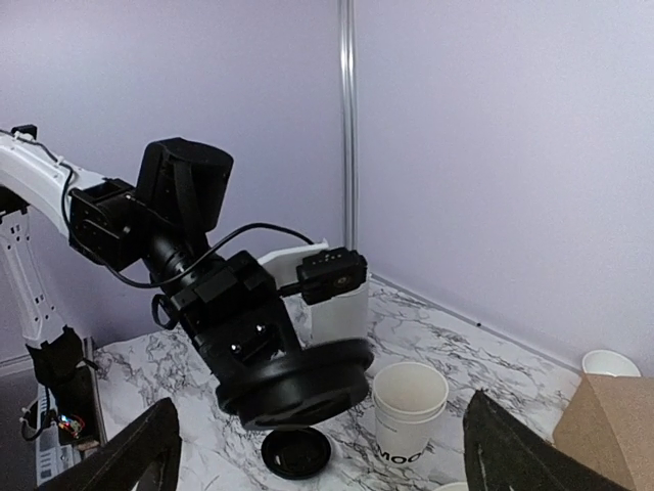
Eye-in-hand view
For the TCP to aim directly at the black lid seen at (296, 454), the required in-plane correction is 29 mm left and 346 mm down.
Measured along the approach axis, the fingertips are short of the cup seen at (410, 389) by 212 mm.
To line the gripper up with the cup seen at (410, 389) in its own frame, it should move 110 mm right and 241 mm down.
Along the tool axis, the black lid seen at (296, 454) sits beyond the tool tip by 186 mm.
